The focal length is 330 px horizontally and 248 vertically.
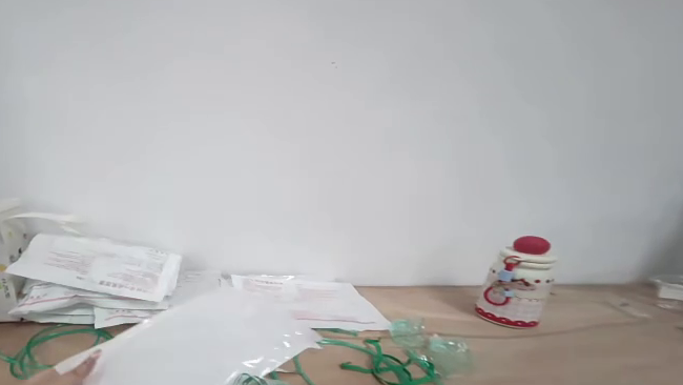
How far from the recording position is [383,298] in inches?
26.89

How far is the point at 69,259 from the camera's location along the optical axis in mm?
390

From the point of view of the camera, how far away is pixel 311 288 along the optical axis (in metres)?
0.651

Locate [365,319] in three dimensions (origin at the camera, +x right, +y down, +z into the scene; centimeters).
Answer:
(3.9, 27.7, 58.3)

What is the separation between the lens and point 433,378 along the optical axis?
46.4cm

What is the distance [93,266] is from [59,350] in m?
0.166

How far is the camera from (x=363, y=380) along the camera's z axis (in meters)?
0.432

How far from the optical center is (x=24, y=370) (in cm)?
27.9

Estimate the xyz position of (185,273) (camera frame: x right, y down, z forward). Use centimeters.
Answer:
(-27.4, 20.1, 55.4)

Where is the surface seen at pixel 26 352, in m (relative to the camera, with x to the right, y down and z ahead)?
(-0.411, 0.293, 0.307)

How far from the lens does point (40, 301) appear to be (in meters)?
0.344

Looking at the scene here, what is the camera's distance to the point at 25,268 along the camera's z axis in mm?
351

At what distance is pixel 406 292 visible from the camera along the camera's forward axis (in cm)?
72.9
